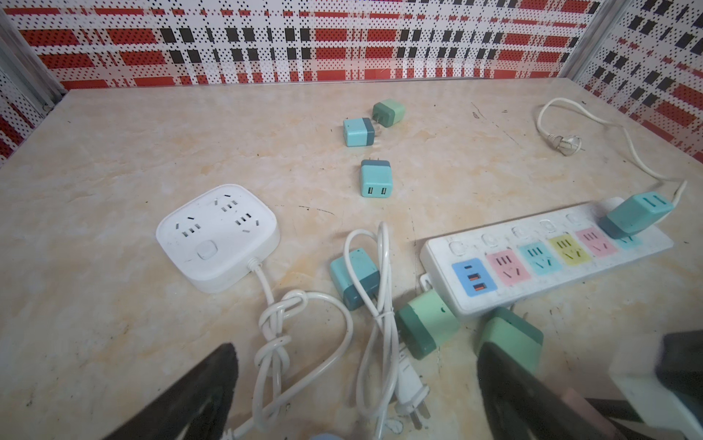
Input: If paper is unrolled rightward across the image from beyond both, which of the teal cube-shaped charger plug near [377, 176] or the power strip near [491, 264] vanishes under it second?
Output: The power strip.
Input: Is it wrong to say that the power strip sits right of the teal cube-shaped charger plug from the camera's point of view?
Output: No.
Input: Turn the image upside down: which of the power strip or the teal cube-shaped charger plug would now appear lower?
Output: The teal cube-shaped charger plug.
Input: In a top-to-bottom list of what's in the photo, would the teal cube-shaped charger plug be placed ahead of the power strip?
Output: Yes.
